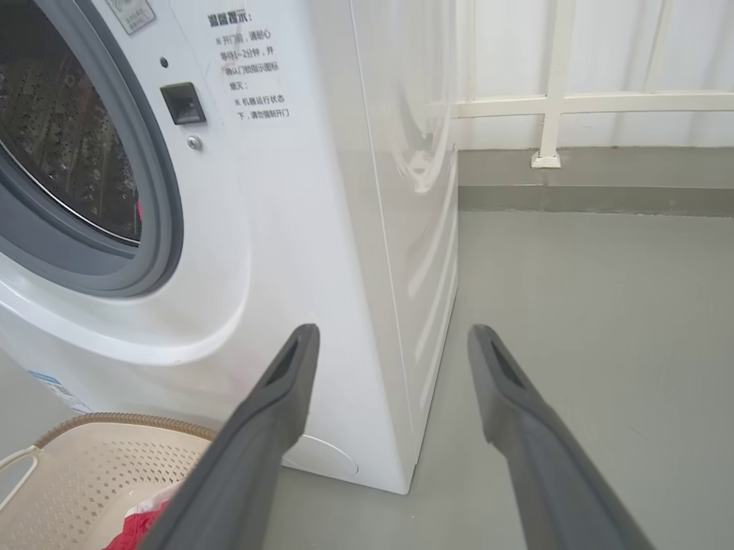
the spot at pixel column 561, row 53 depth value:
0.73 m
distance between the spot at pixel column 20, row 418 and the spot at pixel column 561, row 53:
1.22 m
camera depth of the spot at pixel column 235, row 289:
0.29 m
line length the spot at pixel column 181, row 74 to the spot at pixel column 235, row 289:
0.15 m
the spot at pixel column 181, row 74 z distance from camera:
0.20 m
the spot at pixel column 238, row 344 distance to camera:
0.32 m
